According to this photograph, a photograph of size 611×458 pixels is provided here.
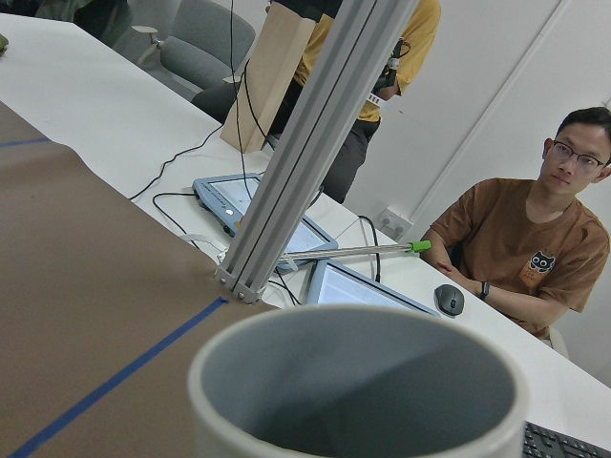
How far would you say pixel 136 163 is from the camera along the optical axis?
97.4 centimetres

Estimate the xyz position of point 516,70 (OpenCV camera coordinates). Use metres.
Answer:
(0.987, -0.739, 2.065)

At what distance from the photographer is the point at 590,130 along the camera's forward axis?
49.36 inches

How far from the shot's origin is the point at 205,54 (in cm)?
243.3

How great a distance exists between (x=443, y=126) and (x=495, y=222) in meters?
0.97

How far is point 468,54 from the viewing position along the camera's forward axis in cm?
213.1

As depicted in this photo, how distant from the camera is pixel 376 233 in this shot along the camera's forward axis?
1229 mm

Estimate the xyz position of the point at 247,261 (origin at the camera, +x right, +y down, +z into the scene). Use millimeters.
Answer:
(-76, 46, 580)

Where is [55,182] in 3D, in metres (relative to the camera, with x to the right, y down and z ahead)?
(-0.357, -0.064, 0.628)

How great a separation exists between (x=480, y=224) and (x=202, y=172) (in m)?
0.94

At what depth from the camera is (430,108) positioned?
7.466 feet

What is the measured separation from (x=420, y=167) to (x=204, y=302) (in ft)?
6.61

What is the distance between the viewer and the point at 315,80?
1.538 ft

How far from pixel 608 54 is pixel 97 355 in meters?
2.30

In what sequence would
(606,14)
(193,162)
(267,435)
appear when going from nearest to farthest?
(267,435) → (193,162) → (606,14)

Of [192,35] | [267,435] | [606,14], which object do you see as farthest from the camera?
[192,35]

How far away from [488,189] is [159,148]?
3.430ft

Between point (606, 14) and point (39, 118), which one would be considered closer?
point (39, 118)

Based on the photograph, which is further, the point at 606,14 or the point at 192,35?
the point at 192,35

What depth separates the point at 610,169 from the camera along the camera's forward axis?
128.6cm

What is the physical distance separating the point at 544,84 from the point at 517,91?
0.374ft

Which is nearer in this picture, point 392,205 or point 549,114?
point 549,114

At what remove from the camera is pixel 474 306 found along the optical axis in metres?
1.15
